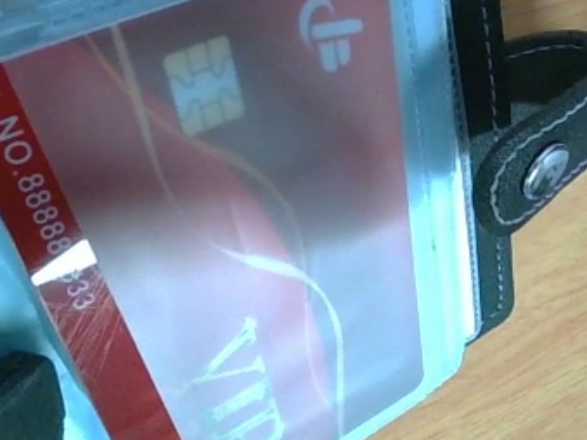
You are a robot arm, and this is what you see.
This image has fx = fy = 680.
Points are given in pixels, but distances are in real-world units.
the point at (83, 250) to the point at (58, 151) straight line - 1.3 cm
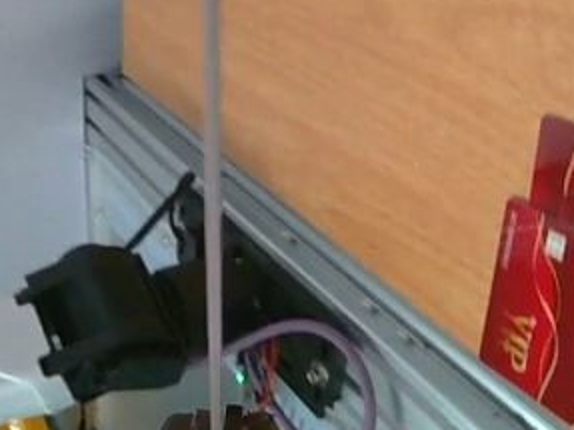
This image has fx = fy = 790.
the point at (477, 147) to the point at (507, 245) straight line - 4.5 cm
